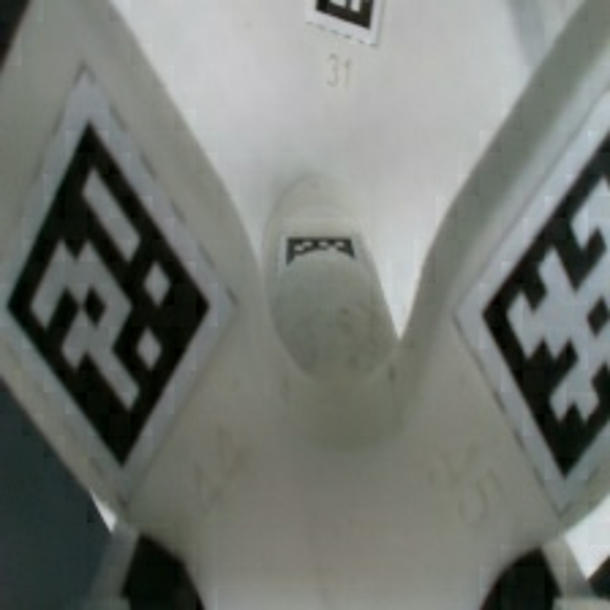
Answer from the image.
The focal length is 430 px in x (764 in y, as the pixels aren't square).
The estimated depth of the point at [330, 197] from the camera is 15.8cm.
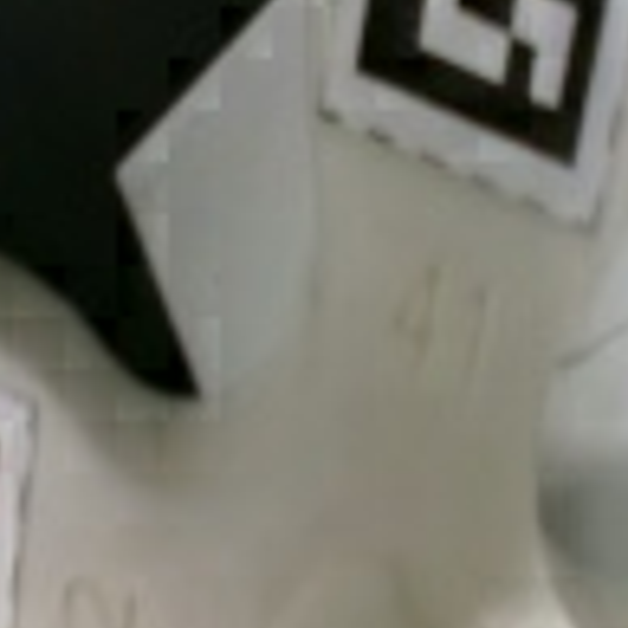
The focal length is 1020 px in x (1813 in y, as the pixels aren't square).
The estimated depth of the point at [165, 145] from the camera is 10.1cm.
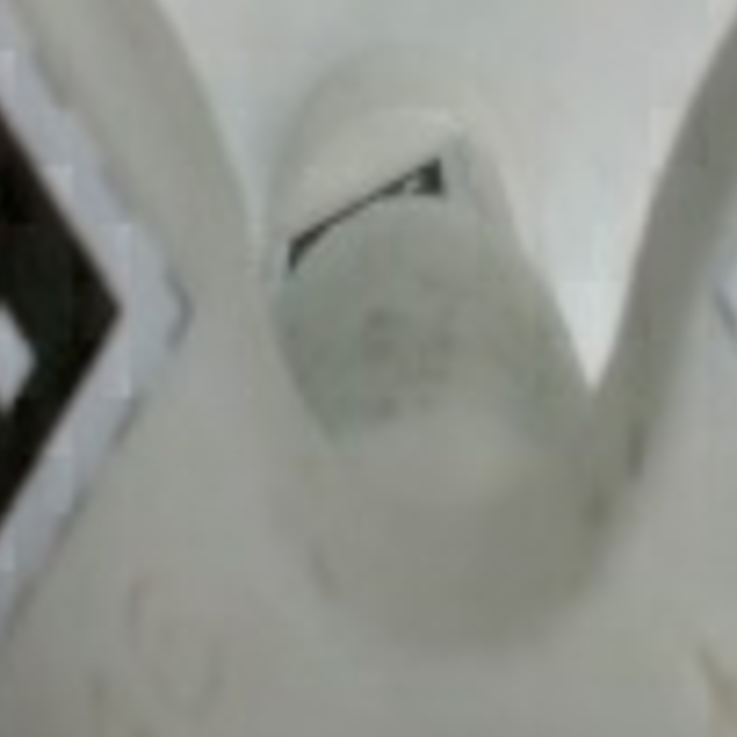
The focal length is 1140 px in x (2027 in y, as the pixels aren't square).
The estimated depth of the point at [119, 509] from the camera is 6.3cm.
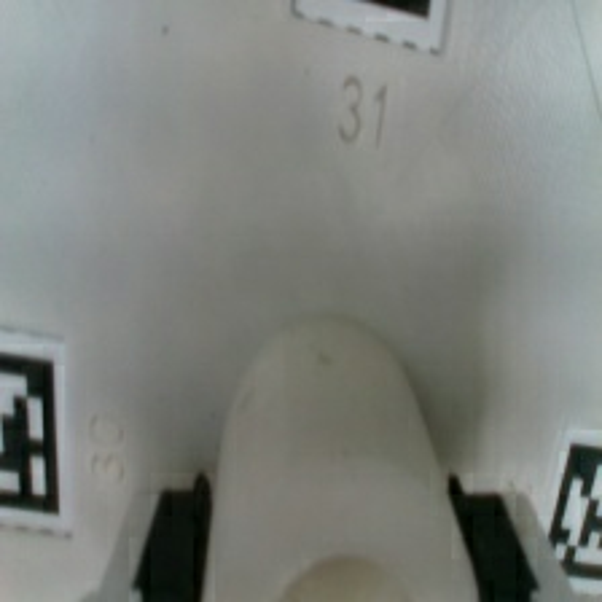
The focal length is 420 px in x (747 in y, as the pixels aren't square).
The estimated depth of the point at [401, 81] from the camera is 8.6cm.
